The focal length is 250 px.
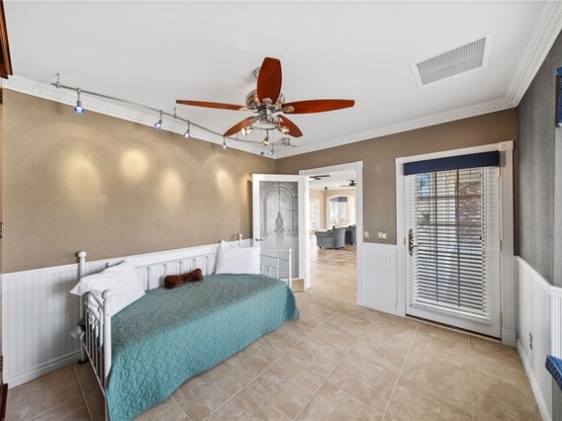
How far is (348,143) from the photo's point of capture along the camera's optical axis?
3.95 m

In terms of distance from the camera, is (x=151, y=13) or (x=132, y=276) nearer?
(x=151, y=13)

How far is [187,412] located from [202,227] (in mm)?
2225

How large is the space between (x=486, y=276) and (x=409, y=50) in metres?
2.58

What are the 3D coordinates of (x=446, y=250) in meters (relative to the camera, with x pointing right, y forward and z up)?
(2.01, 3.16, -0.49)

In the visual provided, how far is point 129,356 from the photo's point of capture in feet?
5.55

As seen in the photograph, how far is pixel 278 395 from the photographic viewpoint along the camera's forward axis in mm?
1963

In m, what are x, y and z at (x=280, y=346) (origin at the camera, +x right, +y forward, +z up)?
(-0.02, 2.65, -1.45)

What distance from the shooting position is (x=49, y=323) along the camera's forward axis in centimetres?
219

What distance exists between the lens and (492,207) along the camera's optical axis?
2.90 metres

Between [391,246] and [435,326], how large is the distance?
1070 mm

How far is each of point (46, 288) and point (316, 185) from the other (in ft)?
30.3

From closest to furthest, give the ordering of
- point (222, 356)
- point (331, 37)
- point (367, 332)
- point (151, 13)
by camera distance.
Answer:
point (151, 13) < point (331, 37) < point (222, 356) < point (367, 332)

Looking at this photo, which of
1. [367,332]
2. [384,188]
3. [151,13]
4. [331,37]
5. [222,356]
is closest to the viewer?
[151,13]

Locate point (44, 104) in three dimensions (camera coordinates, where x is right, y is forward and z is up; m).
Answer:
(-2.21, 2.19, 0.99)

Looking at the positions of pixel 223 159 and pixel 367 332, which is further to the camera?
pixel 223 159

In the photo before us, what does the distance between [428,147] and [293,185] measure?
2121 millimetres

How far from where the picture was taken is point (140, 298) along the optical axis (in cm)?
248

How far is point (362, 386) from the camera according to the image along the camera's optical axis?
6.87ft

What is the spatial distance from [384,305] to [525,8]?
3259 millimetres

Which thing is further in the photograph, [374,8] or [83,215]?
[83,215]

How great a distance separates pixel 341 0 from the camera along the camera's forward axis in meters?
1.46

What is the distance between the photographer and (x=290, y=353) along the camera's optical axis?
2.53 m
